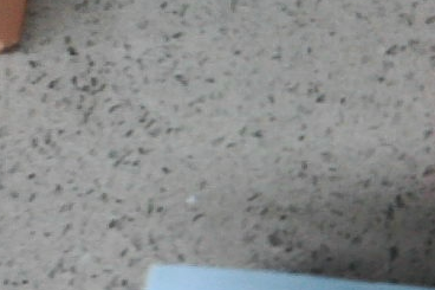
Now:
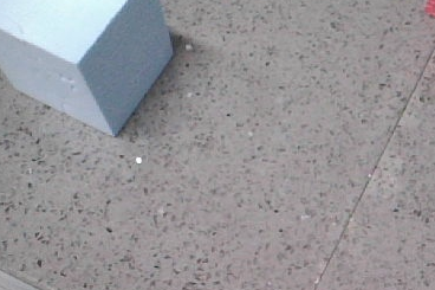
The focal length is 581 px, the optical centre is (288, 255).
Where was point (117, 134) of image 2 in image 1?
out of view
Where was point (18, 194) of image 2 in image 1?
out of view
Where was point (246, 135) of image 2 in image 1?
out of view
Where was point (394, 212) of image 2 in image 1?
out of view
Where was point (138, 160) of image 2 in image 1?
out of view
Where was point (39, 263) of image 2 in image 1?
out of view
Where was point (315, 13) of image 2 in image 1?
[229, 226]
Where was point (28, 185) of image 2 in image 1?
out of view
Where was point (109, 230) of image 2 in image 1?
out of view
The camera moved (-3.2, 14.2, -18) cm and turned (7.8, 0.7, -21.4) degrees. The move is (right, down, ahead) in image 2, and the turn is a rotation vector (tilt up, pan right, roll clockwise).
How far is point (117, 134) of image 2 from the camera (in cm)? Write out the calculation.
Match in image 1: out of view, so can't triangulate
Depth ≈ 29.8 cm
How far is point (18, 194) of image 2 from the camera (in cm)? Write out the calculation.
Match in image 1: out of view, so can't triangulate
Depth ≈ 28.6 cm
